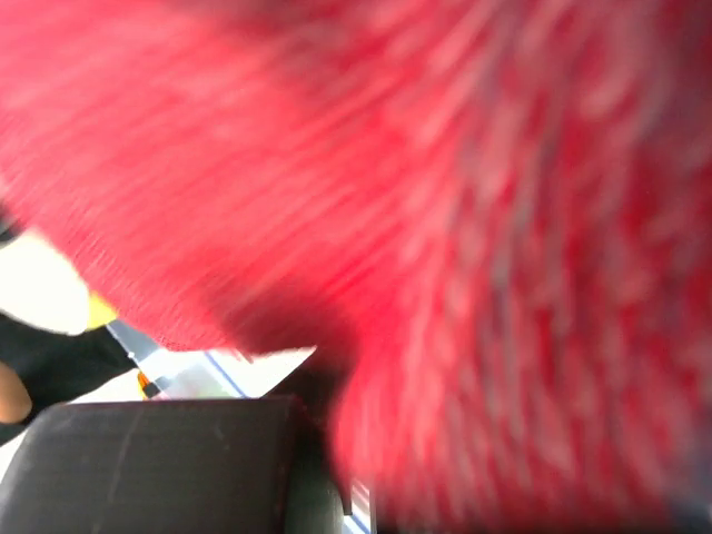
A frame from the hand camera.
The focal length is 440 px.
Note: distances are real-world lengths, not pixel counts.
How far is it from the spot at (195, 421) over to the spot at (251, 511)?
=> Close to 0.8 cm.
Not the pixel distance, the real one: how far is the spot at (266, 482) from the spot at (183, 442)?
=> Looks like 0.7 cm.
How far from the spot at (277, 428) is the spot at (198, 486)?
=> Straight line: 0.8 cm.
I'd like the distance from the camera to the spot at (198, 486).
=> Close to 3.0 cm.
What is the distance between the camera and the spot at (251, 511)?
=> 3.2 cm from the camera.
